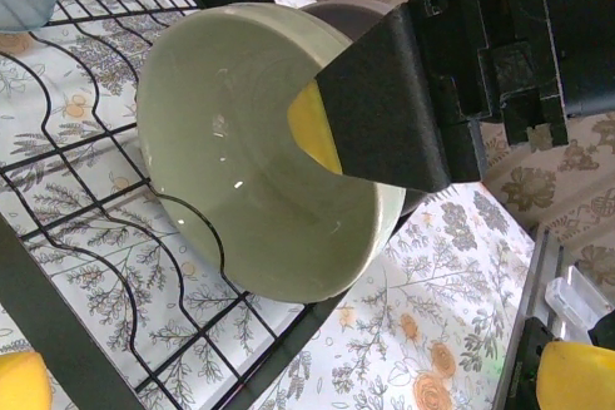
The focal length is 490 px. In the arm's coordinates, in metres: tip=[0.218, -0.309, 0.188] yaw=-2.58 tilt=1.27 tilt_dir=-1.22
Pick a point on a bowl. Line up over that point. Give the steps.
Bowl: pixel (252, 142)
Spot straight below the gripper: below the image
Gap right in the image ≈ 0.037 m
Gap up in the image ≈ 0.177 m
Image right, in the arm's axes = (cos(yaw), sin(yaw)) = (cos(-2.58), sin(-2.58)) = (-0.846, -0.533)
Image up, in the arm's axes = (-sin(yaw), cos(yaw)) = (0.533, -0.846)
Move = gap right × image right + gap up × image up = 0.037 × (-0.846, -0.533) + 0.177 × (0.533, -0.846) = (0.063, -0.169) m
New position = tip + move = (0.218, -0.309) + (0.063, -0.169) = (0.281, -0.478) m
Length of the move = √(0.063² + (-0.169)²) = 0.180 m
Lined up before the move (within 0.02 m)? 0.180 ≥ 0.02, so no
